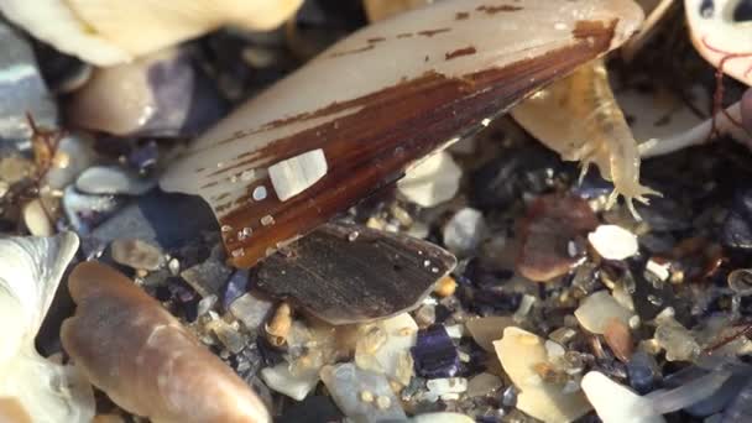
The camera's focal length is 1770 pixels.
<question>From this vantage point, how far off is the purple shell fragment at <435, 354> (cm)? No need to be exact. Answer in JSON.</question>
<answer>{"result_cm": 11}</answer>
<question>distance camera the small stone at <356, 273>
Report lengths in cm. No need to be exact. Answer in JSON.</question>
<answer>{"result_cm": 11}</answer>
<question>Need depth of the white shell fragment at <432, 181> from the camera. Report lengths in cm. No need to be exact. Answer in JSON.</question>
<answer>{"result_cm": 11}</answer>
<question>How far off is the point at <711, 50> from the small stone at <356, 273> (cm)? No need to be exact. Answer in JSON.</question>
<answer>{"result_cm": 3}</answer>
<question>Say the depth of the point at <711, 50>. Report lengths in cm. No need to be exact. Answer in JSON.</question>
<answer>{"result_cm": 11}</answer>
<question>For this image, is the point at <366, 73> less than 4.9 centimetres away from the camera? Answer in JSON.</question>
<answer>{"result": false}</answer>
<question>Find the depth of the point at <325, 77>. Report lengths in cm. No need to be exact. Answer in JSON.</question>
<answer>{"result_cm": 11}</answer>
